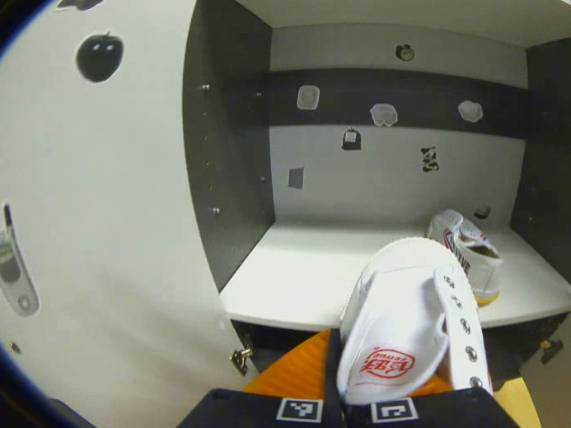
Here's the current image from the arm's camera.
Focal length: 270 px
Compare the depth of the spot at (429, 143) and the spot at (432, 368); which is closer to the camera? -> spot at (432, 368)
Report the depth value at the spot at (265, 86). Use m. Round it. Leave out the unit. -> 0.42
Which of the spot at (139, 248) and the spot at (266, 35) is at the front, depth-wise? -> spot at (139, 248)
